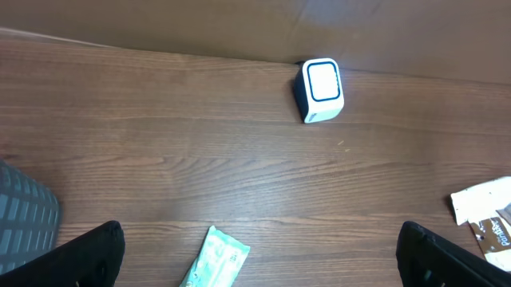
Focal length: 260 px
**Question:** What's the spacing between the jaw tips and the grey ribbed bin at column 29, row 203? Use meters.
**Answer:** About 0.392 meters

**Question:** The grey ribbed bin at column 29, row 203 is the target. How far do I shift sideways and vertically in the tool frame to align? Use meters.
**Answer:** 0.303 meters left, 0.148 meters down

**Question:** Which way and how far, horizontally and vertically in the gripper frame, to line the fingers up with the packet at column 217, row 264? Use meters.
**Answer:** 0.069 meters left, 0.315 meters down

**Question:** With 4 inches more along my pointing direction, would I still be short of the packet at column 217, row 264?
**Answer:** Yes

